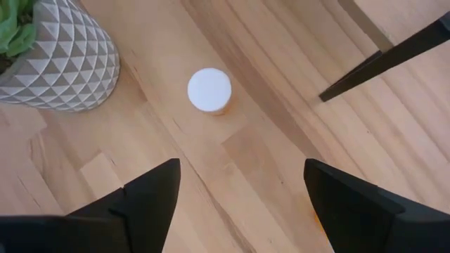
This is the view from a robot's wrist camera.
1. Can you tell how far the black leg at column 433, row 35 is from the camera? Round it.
About 11 centimeters
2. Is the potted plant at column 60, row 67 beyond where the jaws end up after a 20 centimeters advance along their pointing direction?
No
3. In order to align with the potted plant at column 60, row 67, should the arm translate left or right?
Left
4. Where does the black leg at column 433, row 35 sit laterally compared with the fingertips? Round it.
Right by 9 centimeters
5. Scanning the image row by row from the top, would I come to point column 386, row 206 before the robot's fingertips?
No
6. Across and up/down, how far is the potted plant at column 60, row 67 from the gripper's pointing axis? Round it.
Left by 17 centimeters, up by 3 centimeters
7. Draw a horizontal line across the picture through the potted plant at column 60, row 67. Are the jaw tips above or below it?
Below
